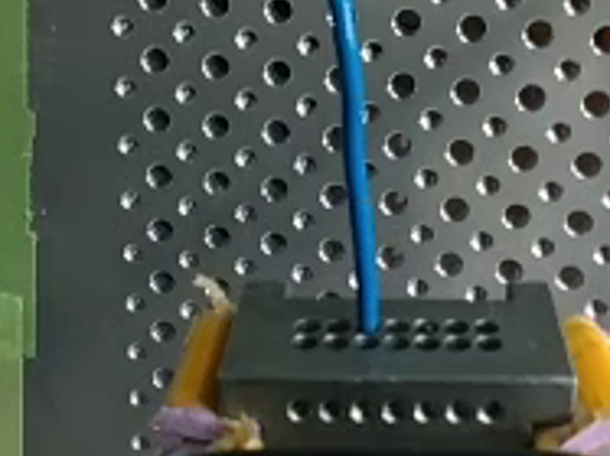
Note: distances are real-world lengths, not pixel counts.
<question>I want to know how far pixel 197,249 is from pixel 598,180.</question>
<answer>14 centimeters</answer>
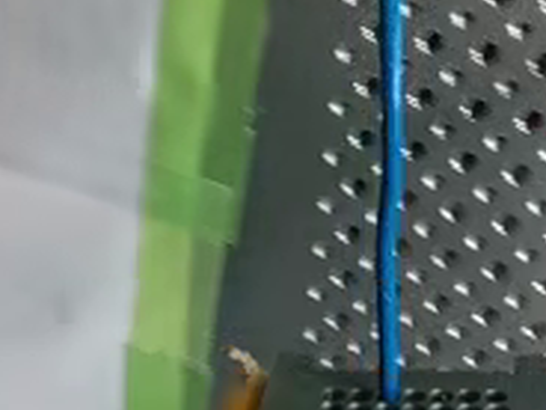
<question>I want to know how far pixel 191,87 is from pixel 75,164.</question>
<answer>7 centimeters</answer>
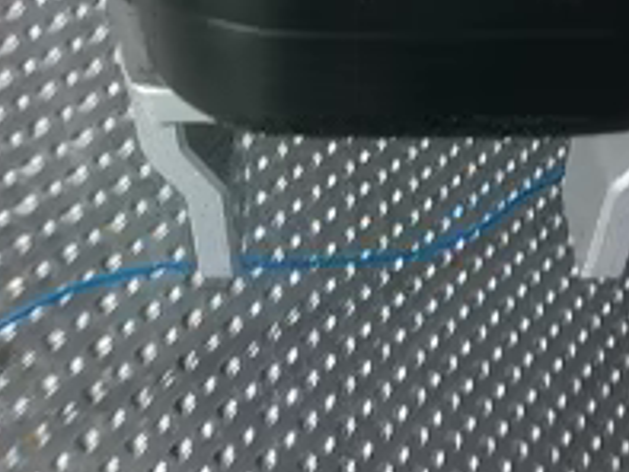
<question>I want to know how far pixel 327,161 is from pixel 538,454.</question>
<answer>19 centimeters</answer>
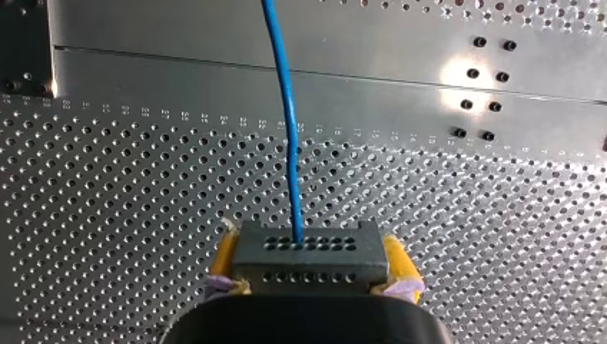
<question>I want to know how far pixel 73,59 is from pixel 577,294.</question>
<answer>61 centimeters</answer>
